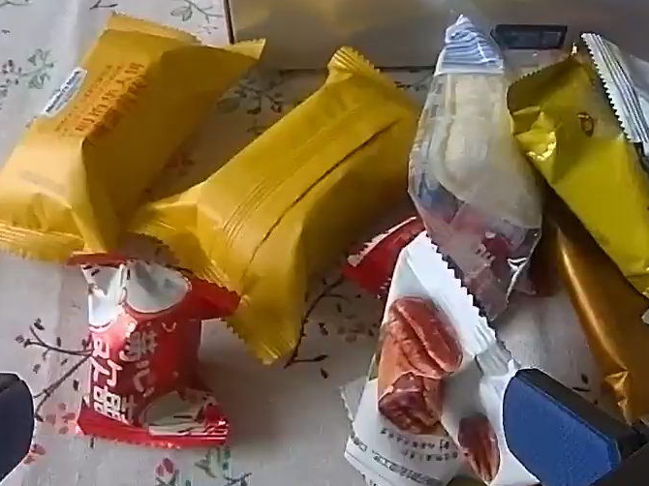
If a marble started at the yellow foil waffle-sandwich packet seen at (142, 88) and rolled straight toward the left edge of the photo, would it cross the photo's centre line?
no
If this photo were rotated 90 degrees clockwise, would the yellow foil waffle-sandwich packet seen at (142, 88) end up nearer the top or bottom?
top
